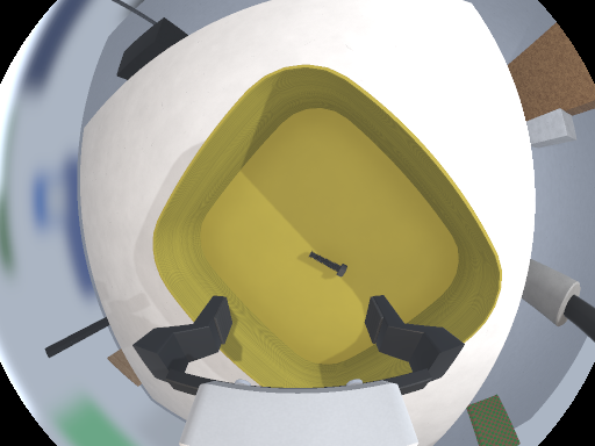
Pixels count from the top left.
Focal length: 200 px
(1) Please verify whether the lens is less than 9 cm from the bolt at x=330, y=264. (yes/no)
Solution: no
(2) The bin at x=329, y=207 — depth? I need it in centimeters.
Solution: about 20.3 cm
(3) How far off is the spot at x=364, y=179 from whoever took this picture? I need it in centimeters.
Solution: about 19.0 cm
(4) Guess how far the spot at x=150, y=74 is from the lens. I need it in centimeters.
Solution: about 24.9 cm
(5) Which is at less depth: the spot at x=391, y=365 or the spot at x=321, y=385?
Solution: the spot at x=391, y=365
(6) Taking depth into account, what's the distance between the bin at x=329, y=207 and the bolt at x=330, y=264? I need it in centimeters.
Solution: about 5.7 cm
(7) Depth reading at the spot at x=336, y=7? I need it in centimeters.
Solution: about 16.2 cm
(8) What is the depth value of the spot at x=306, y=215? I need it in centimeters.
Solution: about 21.0 cm
